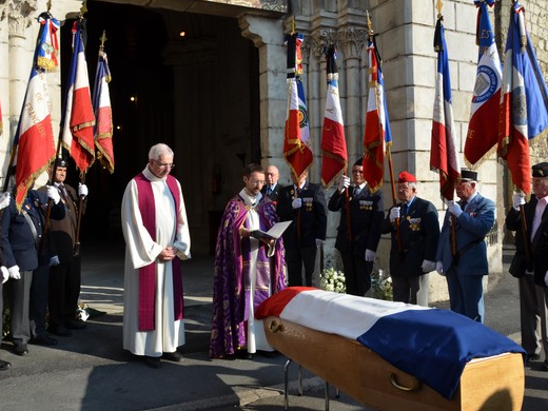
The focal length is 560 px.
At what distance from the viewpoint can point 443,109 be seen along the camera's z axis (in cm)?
625

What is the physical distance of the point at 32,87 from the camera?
5.70m

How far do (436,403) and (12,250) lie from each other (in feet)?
15.1

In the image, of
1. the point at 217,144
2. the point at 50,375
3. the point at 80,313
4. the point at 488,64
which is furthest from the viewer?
the point at 217,144

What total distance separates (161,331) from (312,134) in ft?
15.6

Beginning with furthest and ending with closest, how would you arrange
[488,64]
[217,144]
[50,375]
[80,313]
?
[217,144] → [80,313] → [488,64] → [50,375]

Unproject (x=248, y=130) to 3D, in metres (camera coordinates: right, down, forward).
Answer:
(-0.62, -1.82, 13.62)

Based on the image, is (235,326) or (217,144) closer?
(235,326)

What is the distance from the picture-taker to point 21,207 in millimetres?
5602

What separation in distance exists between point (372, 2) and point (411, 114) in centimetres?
214

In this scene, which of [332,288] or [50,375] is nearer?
[50,375]

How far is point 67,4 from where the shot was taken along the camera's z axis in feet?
23.9

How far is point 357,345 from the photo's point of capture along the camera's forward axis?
11.1ft

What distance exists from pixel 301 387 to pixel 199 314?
317 cm

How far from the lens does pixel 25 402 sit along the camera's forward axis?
179 inches

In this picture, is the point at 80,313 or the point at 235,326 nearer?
the point at 235,326

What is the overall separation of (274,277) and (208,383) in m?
1.46

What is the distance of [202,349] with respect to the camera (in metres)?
6.20

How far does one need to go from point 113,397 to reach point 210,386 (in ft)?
2.71

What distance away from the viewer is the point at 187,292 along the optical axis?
30.9ft

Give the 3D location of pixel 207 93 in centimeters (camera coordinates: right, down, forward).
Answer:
(-180, -301, 1513)

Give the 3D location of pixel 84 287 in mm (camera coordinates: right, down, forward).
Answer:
(-3351, 1447, 9965)

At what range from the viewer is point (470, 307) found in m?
5.96
